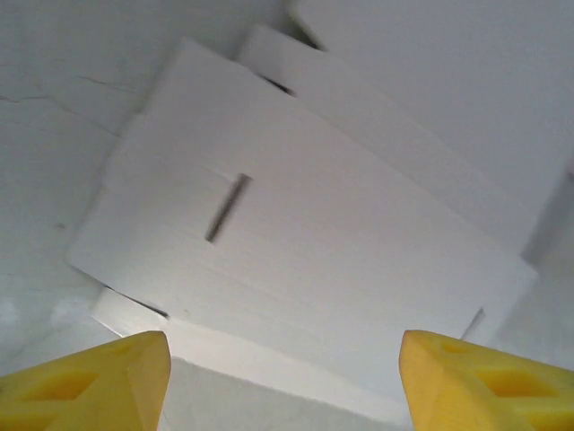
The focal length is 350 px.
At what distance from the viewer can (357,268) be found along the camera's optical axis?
0.234 m

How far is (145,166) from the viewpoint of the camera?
180 millimetres

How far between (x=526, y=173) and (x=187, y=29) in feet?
0.858

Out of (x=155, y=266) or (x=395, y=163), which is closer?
(x=155, y=266)

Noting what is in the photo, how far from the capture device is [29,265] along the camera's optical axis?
6.73 inches

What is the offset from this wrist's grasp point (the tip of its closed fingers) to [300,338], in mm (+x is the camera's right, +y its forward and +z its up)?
(11, 138, -45)

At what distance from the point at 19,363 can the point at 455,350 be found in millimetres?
205

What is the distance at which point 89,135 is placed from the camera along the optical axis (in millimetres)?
169

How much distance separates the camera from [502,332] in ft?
0.970

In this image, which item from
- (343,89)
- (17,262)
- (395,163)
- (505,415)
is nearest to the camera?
(505,415)

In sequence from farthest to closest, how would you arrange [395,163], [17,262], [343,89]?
[395,163], [343,89], [17,262]

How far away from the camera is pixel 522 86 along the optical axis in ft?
0.828

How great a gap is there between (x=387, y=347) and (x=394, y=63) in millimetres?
195

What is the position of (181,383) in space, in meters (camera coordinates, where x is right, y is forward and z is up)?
(-0.060, 0.209, -0.100)

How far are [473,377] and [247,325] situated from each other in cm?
16.4

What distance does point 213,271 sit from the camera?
20.3 centimetres

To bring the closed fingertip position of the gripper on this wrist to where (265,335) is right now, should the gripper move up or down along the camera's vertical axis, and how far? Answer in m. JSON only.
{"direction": "down", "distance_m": 0.039}

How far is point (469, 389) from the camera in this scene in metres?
0.062

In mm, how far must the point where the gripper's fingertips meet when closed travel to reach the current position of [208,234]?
116

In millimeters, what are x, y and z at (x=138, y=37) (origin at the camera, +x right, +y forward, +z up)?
(-69, 168, 86)

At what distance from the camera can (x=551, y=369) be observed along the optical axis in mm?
69

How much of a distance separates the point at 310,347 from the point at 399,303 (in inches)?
2.84

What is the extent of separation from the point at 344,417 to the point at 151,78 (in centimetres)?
25.5

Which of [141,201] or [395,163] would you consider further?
[395,163]

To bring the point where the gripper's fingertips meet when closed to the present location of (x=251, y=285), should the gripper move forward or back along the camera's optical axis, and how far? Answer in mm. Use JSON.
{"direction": "forward", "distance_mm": 119}

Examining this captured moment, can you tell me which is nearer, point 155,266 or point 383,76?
point 155,266

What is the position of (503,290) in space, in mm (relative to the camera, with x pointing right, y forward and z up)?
(182, 286, -60)
